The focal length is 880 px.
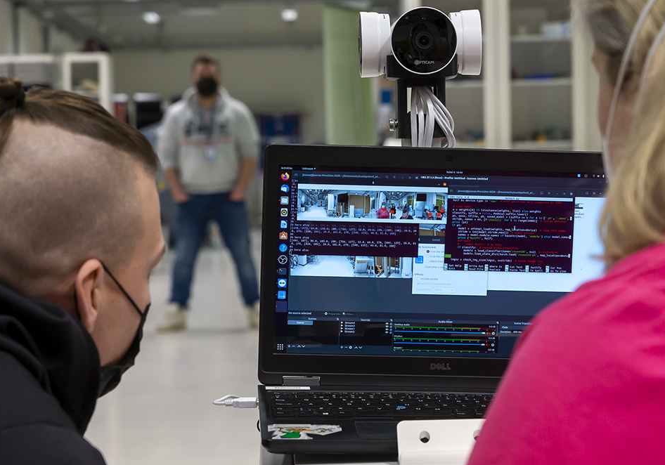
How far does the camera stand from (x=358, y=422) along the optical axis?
3.28 feet

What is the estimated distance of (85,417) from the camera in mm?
916

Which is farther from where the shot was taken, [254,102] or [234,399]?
[254,102]

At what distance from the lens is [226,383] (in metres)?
3.90

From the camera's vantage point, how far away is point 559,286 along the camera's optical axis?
1.15 metres

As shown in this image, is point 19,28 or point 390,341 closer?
point 390,341

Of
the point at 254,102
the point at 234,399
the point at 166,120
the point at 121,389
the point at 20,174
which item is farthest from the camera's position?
the point at 254,102

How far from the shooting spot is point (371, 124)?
28.8 feet

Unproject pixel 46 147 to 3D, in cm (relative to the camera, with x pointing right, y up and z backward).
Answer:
(-29, 9, -88)

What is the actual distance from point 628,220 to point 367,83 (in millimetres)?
8600

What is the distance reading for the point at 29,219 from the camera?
871mm

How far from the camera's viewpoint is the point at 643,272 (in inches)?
19.1

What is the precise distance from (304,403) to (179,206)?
166 inches

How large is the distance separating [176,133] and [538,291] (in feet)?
13.8

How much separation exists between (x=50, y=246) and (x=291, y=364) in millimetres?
375

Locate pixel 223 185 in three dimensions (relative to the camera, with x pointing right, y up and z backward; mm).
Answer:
(-639, 273, -5126)

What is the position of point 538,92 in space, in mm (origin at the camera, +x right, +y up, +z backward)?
(1496, 1017, -6331)

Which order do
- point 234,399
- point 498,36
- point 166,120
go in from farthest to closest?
1. point 498,36
2. point 166,120
3. point 234,399

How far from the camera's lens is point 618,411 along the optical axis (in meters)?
0.46

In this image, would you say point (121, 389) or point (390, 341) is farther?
point (121, 389)

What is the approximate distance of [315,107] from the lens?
1636 centimetres

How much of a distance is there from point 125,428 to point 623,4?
302 cm

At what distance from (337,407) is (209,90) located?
422 cm
